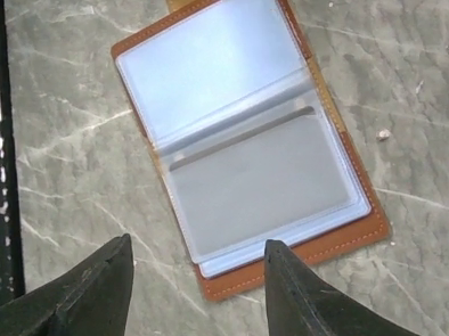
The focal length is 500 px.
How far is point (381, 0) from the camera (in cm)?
25.7
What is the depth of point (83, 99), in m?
0.30
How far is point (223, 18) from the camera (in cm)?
26.7
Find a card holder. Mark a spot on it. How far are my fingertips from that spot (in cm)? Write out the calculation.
Where the fingertips would meet: pixel (194, 251), depth ≈ 14.9 cm
Card holder: pixel (243, 129), depth ≈ 26.7 cm
Ahead = object depth - fingertip depth = 26.7 - 14.9 = 11.8 cm
Right of the fingertips ≈ 2.1 cm
Down from the fingertips ≈ -5.1 cm
Straight-line distance = √(ahead² + right² + down²) = √(11.8² + 2.1² + (-5.1)²) = 13.0 cm
